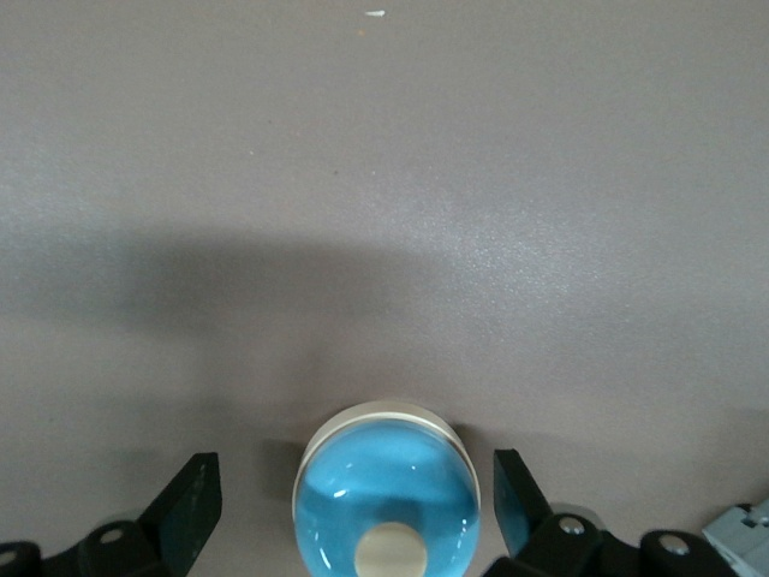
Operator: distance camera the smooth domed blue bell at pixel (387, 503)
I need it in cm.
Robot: 13.1 cm
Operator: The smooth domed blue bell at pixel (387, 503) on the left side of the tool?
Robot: No
